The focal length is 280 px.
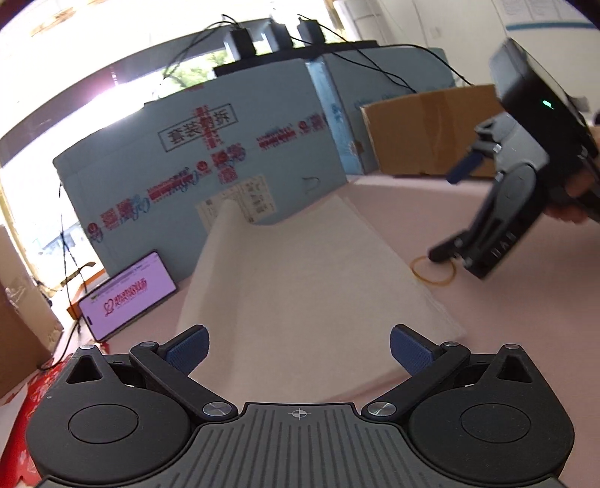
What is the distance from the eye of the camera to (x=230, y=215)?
0.408 metres

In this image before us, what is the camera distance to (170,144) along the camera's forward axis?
37.2cm

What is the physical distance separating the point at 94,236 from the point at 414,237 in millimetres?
439

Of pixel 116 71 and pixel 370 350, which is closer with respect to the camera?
pixel 370 350

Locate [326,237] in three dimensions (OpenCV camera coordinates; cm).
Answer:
(3.4, -3.0, 37.3)

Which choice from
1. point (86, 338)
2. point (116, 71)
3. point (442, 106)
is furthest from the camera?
point (116, 71)

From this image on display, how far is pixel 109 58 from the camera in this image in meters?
2.048

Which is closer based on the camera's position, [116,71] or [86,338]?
[86,338]

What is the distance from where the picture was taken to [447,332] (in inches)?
6.66

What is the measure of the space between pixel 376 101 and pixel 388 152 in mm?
171

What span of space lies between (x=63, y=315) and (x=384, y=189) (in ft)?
2.716

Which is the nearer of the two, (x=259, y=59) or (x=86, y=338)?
(x=86, y=338)

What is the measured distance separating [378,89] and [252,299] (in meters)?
0.540

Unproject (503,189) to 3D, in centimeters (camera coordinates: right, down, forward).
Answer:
(14.3, -4.9, 15.5)

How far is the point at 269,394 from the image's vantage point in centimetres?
17.8

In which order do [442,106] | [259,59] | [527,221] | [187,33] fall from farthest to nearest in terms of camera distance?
[187,33] > [259,59] > [442,106] > [527,221]

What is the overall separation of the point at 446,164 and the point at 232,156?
35.0 centimetres

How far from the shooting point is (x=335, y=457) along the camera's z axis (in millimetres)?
45

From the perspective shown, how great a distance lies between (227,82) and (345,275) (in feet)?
1.221

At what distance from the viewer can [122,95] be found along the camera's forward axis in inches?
93.79

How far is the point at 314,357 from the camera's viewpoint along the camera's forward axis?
7.76 inches

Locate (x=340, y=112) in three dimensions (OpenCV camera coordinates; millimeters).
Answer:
(83, -307, 523)

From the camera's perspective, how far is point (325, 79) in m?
0.493
